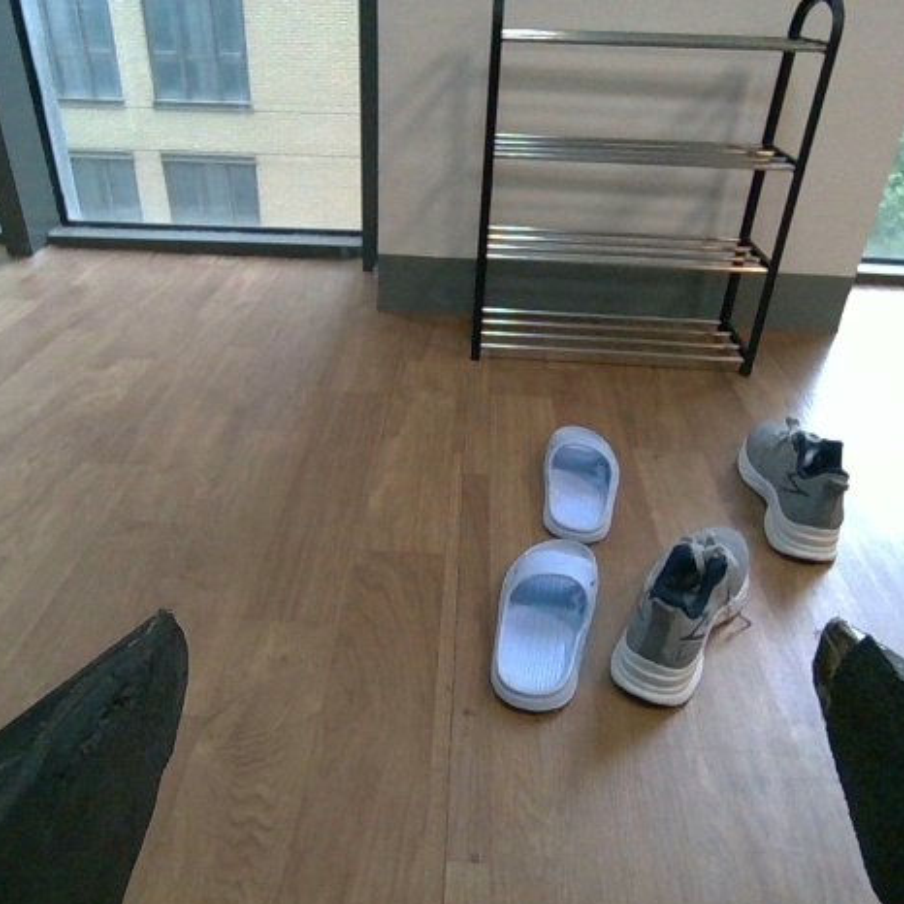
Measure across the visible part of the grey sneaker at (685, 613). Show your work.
Actual size ≈ 7.3 cm
Edge pixels: (643, 592), (712, 627)
Size in pixels = √((712 - 643)² + (627 - 592)²) = 77 px
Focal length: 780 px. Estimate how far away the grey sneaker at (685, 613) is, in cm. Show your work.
Distance from the camera = focal length × actual size / size in pixels = 780 × 7.3 / 77 = 73.9 cm
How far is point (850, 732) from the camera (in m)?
0.090
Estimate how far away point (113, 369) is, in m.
1.364
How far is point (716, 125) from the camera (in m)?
1.392
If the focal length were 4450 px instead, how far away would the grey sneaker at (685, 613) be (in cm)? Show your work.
Distance from the camera = focal length × actual size / size in pixels = 4450 × 7.3 / 77 = 421.9 cm
